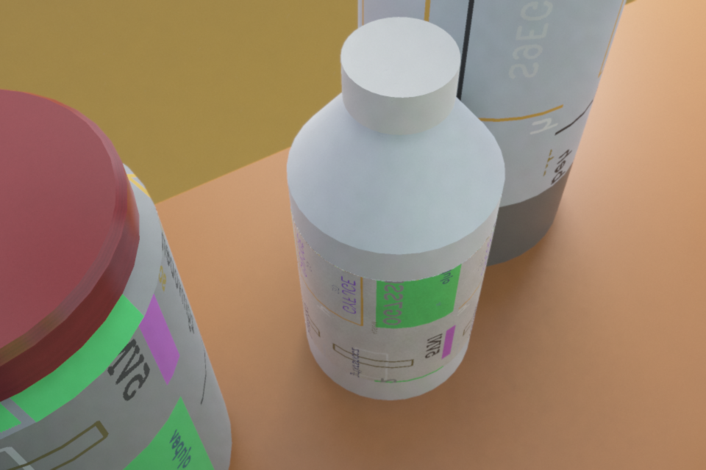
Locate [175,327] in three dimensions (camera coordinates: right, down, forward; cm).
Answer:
(-4.4, 2.3, 19.1)

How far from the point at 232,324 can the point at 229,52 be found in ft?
5.072

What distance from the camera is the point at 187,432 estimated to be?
8.49 inches

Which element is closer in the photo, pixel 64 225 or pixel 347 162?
pixel 64 225

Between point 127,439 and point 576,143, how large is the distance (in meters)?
0.190

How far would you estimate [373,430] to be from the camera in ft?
0.919

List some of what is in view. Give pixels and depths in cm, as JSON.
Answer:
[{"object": "bottle", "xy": [393, 213], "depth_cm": 20.7}]

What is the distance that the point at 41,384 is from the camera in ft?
0.510

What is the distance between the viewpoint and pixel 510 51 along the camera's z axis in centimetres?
22.8

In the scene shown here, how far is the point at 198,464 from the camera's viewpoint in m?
0.232

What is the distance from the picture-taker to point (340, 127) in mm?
208

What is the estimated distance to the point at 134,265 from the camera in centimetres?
16.9

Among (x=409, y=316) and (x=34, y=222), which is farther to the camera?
(x=409, y=316)

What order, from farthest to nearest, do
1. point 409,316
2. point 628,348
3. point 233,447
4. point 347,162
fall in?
1. point 628,348
2. point 233,447
3. point 409,316
4. point 347,162

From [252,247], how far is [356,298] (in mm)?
106

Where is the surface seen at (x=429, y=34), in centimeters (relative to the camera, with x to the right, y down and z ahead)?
(2.0, -5.1, 20.0)

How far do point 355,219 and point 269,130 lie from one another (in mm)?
1440

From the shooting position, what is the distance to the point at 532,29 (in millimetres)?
222
